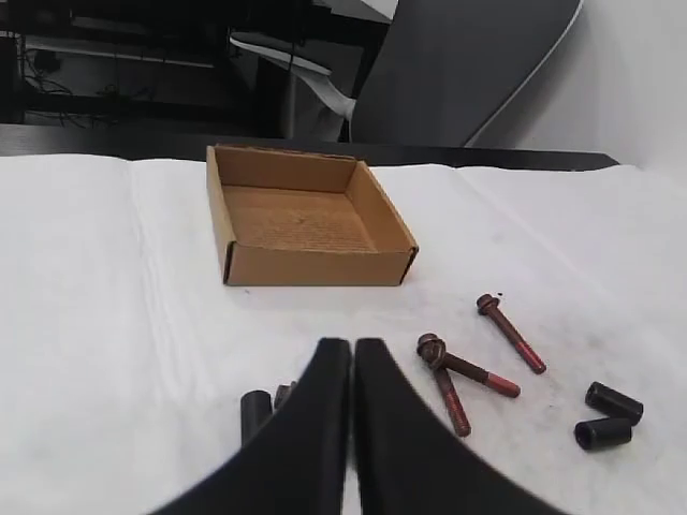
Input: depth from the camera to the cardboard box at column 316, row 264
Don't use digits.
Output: four hundred four millimetres
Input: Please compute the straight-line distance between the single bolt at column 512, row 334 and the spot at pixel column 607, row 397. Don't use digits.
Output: seventy-seven millimetres
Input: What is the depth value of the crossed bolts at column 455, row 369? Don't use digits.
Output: three hundred sixty-four millimetres
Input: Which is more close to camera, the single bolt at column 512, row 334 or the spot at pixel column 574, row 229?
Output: the single bolt at column 512, row 334
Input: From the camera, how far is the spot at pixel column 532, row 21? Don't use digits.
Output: nine hundred forty-three millimetres
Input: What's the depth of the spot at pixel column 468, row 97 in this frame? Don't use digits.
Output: one thousand twenty-six millimetres
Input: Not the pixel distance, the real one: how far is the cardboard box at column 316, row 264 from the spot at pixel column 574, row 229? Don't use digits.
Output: three hundred seventy-three millimetres
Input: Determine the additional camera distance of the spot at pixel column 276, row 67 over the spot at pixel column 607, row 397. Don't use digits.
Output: one thousand eight hundred sixty-seven millimetres
